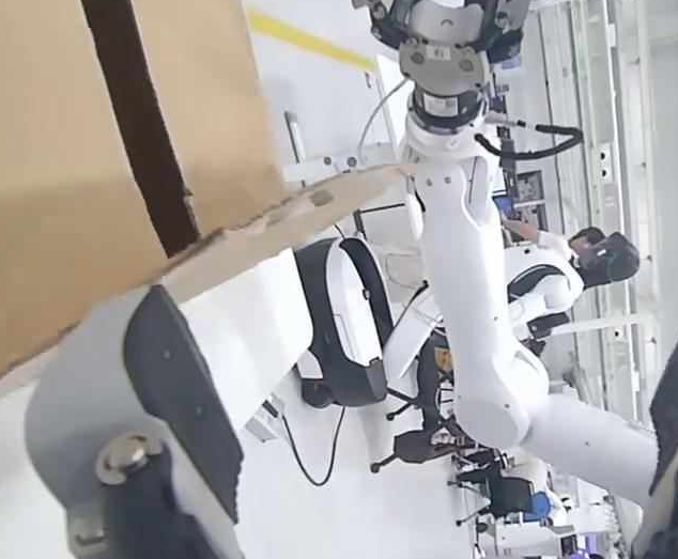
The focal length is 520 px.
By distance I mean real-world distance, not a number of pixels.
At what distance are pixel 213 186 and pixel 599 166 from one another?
6.45 meters

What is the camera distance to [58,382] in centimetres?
9.3

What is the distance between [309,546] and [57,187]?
2.25 metres

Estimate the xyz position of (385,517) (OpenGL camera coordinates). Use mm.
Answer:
(270, -1414, -2956)

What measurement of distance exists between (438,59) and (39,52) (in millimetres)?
280

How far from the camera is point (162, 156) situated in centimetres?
28.2

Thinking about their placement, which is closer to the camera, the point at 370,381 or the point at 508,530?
the point at 370,381

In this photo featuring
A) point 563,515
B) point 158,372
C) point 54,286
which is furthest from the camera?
point 563,515

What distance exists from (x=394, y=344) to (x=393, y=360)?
77 millimetres

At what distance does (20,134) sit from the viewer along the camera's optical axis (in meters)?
0.20

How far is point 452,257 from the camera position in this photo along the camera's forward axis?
521 mm

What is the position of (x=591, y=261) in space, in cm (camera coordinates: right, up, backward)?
(103.5, 7.8, -197.3)

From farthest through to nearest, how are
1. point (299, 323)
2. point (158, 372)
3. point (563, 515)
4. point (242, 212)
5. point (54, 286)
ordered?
point (563, 515) → point (299, 323) → point (242, 212) → point (54, 286) → point (158, 372)

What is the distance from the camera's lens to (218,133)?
327 millimetres

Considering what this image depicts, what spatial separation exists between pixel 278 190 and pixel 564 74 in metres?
6.48

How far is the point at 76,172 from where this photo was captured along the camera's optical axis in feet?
0.71

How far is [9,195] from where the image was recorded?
18.9 cm

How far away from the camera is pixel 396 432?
3.14 metres

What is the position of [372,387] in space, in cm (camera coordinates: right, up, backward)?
(13.8, -43.3, -204.6)

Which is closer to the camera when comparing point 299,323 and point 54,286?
point 54,286

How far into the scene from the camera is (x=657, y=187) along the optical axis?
5532 mm

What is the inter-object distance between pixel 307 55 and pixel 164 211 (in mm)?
2976
